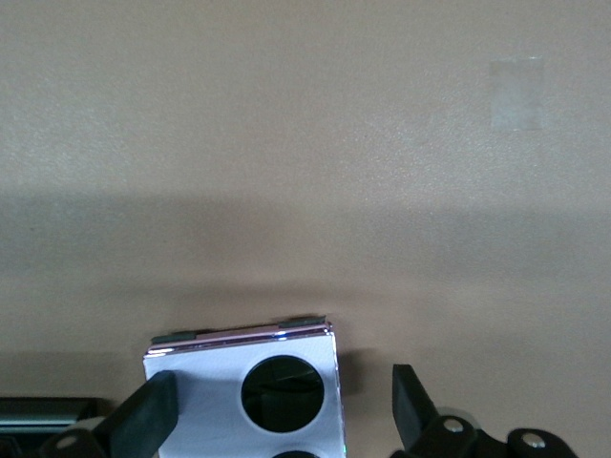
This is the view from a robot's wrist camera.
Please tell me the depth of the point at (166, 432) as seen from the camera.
14.0 centimetres

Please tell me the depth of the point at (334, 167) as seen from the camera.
15.3 centimetres

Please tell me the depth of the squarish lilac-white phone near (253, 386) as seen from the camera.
14.3 centimetres

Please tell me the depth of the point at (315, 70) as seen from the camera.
14.8 centimetres

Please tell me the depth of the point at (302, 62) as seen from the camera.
14.7 centimetres

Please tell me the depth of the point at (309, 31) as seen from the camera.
14.6 centimetres

